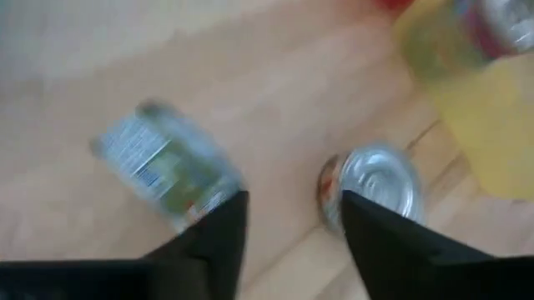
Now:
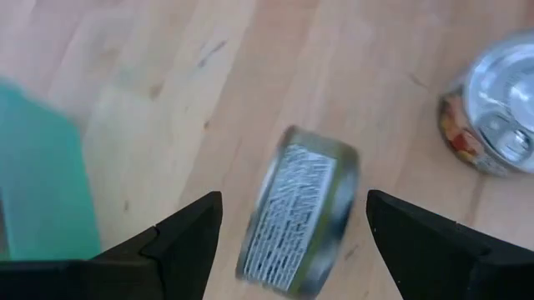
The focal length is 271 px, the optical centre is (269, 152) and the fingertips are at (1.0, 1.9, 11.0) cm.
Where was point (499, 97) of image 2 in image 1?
[358, 179]
